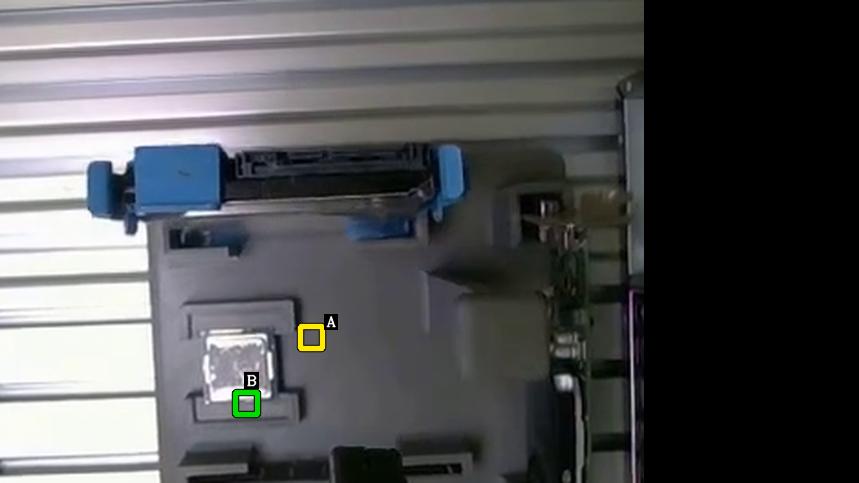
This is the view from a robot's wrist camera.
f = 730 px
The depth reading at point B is 14.3 inches.
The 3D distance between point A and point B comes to 1.8 inches.
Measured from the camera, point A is 14.6 inches away.
